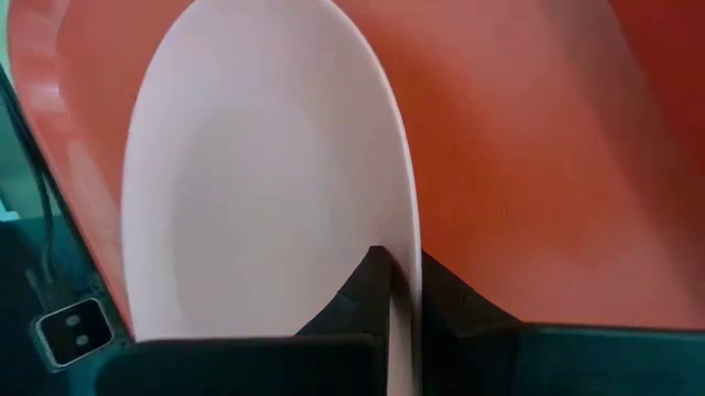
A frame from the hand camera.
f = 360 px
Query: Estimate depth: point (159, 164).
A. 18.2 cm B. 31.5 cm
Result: A.
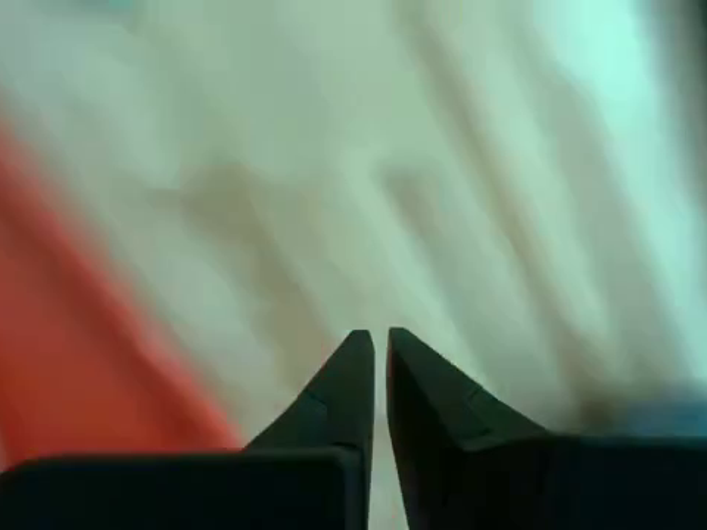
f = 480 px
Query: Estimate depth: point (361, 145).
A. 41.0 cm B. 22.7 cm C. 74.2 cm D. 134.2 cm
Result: B.
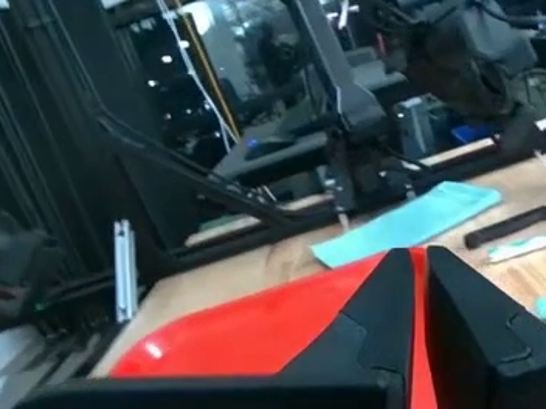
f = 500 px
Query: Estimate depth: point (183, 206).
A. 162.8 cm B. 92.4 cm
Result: B.
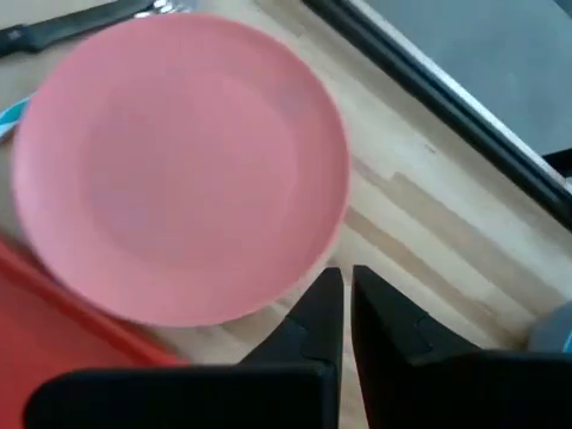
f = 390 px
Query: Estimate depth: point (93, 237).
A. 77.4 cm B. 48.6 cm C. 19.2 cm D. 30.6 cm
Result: D.
